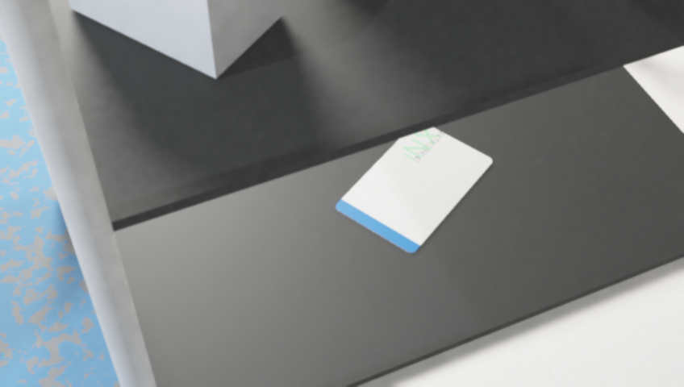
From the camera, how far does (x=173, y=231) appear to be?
1.784 ft

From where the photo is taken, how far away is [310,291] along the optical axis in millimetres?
520

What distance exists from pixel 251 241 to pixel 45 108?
0.278m

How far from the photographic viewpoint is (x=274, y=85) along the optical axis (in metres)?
0.365

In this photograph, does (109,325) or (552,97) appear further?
(552,97)

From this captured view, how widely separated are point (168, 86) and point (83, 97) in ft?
0.101

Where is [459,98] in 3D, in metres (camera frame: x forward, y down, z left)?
(0.362, -0.035, -0.043)

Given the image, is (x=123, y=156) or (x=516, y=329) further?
(x=516, y=329)

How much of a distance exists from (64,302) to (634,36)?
31.8cm

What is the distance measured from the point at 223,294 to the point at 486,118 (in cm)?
20.0

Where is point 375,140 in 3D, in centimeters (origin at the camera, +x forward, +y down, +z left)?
(35.1, -1.9, -1.2)

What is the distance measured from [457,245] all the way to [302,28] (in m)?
0.198

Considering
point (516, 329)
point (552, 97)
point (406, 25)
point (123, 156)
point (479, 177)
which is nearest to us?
point (123, 156)

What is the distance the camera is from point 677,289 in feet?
1.740

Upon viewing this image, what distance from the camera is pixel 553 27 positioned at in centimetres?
38.8

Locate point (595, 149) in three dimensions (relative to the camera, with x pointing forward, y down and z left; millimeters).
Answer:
(587, -26, -152)

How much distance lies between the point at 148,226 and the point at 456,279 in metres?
0.173

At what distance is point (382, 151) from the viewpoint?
584 mm

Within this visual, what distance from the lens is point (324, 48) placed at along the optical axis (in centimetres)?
37.8

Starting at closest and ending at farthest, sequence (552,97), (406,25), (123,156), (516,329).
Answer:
(123,156) → (406,25) → (516,329) → (552,97)

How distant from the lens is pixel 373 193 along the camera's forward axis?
56.2cm

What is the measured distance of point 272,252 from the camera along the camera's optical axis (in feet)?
1.757
